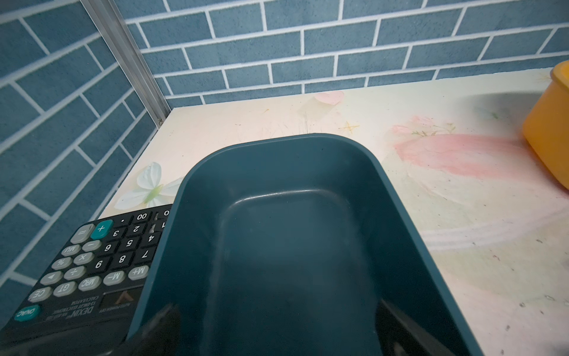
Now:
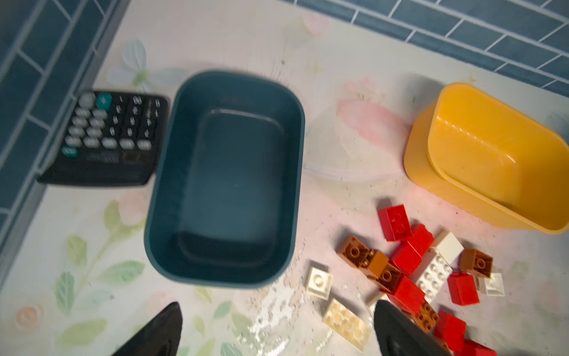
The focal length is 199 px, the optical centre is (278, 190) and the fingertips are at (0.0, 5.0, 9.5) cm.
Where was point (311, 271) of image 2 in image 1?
out of view
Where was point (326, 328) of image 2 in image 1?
out of view
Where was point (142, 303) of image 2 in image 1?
out of view
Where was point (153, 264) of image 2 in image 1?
out of view
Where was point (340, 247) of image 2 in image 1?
out of view
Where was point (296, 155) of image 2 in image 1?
[389, 220]
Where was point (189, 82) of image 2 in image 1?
[198, 166]
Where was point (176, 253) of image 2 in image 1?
out of view
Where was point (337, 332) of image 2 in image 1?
out of view
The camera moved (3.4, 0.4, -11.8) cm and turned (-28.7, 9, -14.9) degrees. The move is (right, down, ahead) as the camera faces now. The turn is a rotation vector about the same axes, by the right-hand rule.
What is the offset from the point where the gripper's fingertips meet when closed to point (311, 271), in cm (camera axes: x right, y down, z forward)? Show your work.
In image 1: out of view, so can't triangulate
Depth ~ 28.6 cm
Right of the camera ~ 4.9 cm
Down from the camera ~ 10.9 cm
Offset = (right, down, depth) - fingertips = (4.9, 10.9, 28.6) - (0.0, 5.0, 9.5) = (4.9, 5.9, 19.1) cm
Would closing now pinch that exact spot? no
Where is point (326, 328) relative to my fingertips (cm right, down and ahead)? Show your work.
In image 1: out of view, so can't triangulate
Depth ~ 28.0 cm
Right of the camera ~ 6.9 cm
Down from the camera ~ 18.2 cm
Offset = (right, down, depth) - fingertips = (6.9, 18.2, 28.0) - (0.0, 5.0, 9.5) = (6.9, 13.2, 18.5) cm
Would closing now pinch that exact spot? no
